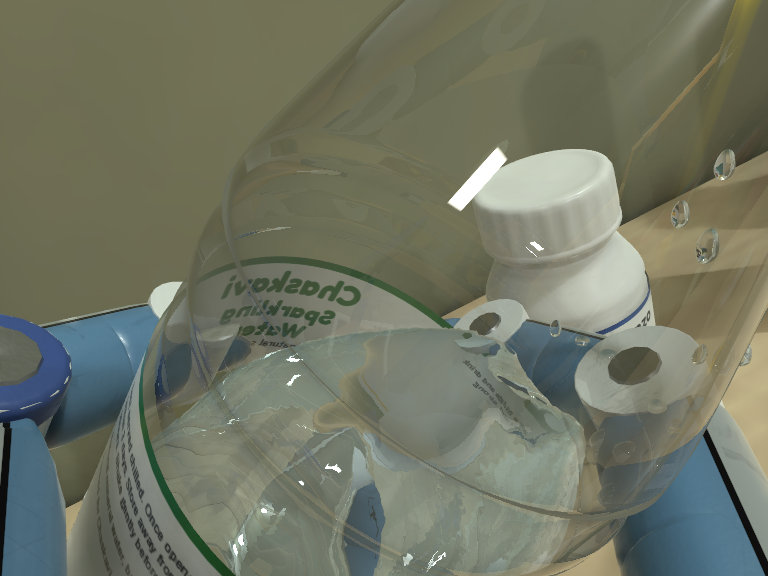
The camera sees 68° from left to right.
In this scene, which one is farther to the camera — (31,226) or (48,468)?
(31,226)

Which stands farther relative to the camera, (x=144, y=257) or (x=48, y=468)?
(x=144, y=257)

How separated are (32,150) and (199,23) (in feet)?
0.273

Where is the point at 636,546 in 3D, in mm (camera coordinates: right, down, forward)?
(27, 28, 61)

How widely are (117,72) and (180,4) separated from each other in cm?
3.6

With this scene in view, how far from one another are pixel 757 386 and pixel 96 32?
27.8 cm

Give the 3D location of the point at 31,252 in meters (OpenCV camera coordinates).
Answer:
(-0.148, -0.015, 0.238)

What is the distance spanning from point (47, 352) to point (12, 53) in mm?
191

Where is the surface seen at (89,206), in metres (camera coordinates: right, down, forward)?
(-0.124, -0.034, 0.238)

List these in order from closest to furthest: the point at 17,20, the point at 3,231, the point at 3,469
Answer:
1. the point at 3,469
2. the point at 17,20
3. the point at 3,231

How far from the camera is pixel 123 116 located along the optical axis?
0.230m

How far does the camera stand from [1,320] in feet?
0.246

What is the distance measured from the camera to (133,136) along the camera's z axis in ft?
0.766

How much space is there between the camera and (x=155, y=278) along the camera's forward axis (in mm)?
258

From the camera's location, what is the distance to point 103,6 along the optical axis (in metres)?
0.214

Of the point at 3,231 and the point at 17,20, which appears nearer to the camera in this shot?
the point at 17,20

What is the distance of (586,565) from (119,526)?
15.1 cm

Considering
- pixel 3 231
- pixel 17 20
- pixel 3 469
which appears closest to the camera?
pixel 3 469

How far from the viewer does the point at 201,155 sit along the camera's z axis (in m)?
0.245

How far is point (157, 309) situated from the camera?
95 mm

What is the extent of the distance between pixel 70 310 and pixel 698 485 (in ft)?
0.845

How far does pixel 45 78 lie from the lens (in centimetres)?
21.7

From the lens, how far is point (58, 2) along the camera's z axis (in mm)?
209
